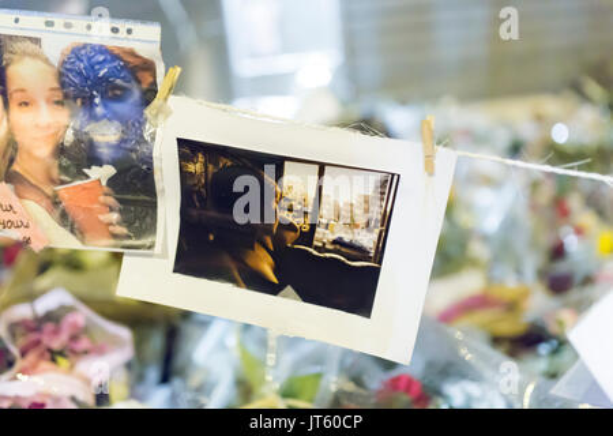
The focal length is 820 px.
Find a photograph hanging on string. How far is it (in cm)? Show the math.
Location: (294, 228)
Edges: (166, 200), (431, 258)
Span in the image = sqrt((431 - 166)^2 + (258 - 200)^2) = 271 px
Actual span: about 27.7 cm
Distance = focal length * actual span / span in the image = 820 * 27.7 / 271 = 83.8 cm
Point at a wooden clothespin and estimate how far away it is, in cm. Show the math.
Location: (428, 143)
Edges: (428, 116), (429, 175)
Span in the image = sqrt((429 - 428)^2 + (175 - 116)^2) = 59 px
Actual span: about 5.8 cm
Distance = focal length * actual span / span in the image = 820 * 5.8 / 59 = 80.6 cm
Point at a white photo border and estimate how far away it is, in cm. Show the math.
Location: (292, 312)
Edges: (166, 206), (433, 255)
Span in the image = sqrt((433 - 166)^2 + (255 - 206)^2) = 271 px
Actual span: about 27.6 cm
Distance = focal length * actual span / span in the image = 820 * 27.6 / 271 = 83.5 cm
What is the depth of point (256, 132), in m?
0.832
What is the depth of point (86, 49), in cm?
81.8
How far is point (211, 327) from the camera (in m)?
1.093
